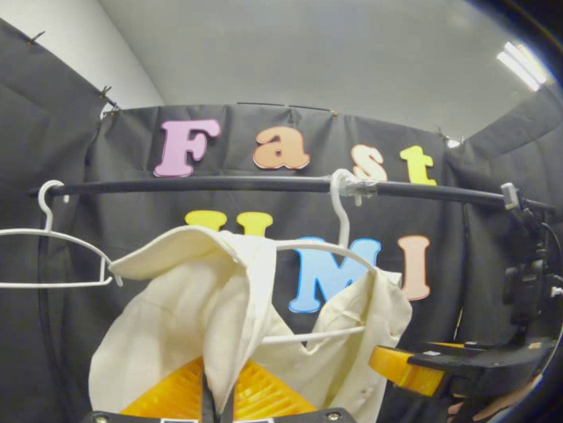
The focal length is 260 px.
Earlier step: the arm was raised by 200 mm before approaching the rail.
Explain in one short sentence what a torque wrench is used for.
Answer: A torque wrench is used to tighten bolts or nuts to a set torque.
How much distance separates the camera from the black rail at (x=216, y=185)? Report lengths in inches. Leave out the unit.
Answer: 12.2
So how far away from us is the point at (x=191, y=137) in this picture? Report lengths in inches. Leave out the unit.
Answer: 43.1
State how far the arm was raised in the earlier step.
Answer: 200 mm
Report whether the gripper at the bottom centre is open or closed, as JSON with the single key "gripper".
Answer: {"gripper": "closed"}
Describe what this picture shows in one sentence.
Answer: A gripper with ribbed orange fingers is at a white garment on a hanger hanging from a black rail, with another white hanger to the left and colourful letters on a black backdrop behind.
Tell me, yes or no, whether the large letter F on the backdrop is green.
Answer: No
